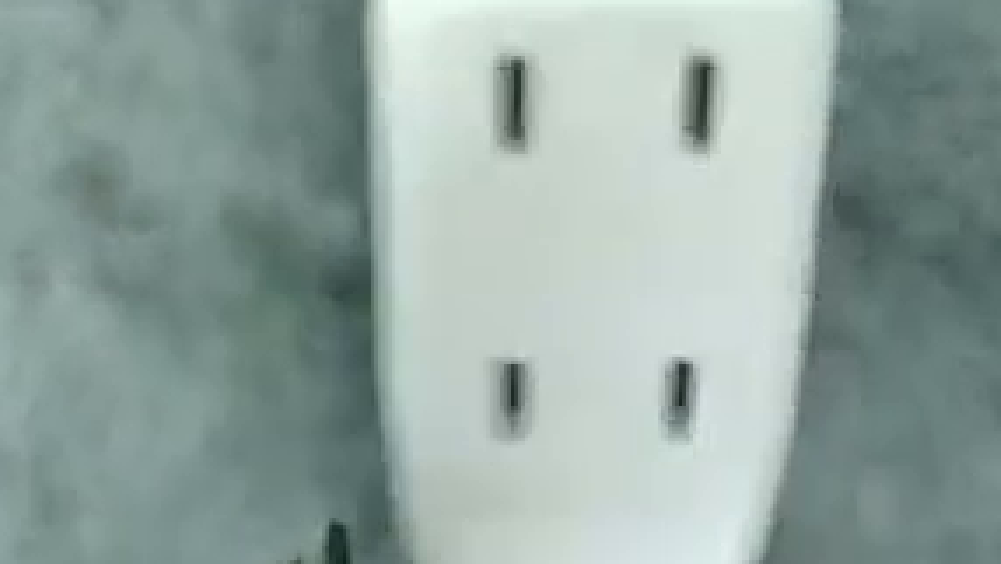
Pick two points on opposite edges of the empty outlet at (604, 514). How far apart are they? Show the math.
True size ≈ 2.8 cm
Edge pixels: (393, 514), (775, 514)
Size in pixels = 775 − 393 = 382 px
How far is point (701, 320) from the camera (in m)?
0.105
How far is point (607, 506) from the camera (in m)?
0.113
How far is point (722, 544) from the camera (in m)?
0.115
